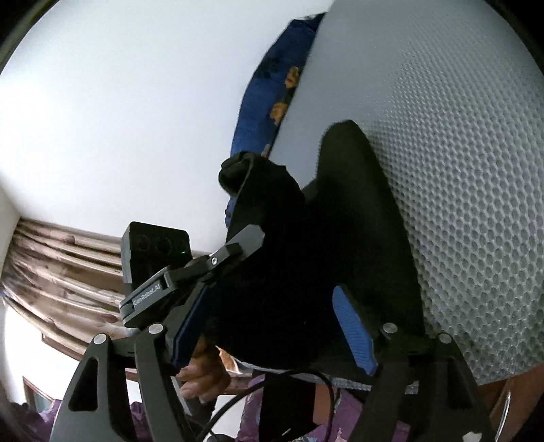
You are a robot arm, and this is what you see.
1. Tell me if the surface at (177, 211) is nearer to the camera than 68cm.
nope
